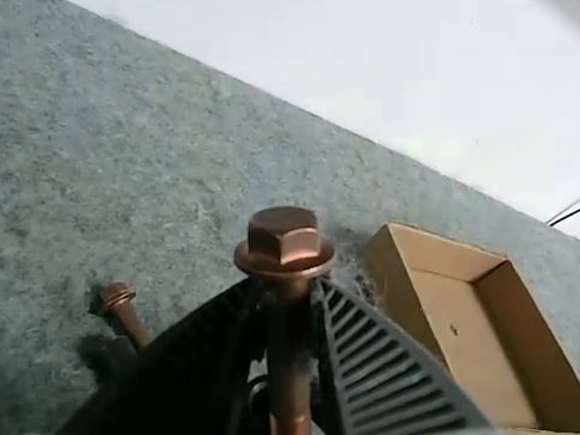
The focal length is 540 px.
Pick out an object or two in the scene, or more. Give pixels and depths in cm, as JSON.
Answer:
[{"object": "copper bolt", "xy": [284, 246], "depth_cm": 10.9}]

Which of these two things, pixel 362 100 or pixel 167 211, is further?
pixel 362 100

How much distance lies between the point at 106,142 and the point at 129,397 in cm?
28.4

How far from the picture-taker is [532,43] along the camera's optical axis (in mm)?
539

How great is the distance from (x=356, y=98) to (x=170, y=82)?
0.200 metres

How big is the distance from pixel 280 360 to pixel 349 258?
0.301m

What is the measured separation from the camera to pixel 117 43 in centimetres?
43.3

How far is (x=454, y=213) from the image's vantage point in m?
0.585

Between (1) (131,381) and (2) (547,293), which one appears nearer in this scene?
(1) (131,381)

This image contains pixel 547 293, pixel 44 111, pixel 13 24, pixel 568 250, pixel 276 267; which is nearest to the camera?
pixel 276 267

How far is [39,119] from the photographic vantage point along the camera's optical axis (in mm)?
329

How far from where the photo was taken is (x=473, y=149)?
2.075 feet

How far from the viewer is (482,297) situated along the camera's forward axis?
0.480m

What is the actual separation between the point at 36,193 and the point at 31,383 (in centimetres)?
10.9

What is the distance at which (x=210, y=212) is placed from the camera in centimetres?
36.1

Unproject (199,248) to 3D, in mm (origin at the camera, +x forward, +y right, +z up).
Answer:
(332, -56, -19)

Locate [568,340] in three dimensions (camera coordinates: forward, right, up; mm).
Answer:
(542, 280, -123)

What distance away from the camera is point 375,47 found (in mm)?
510
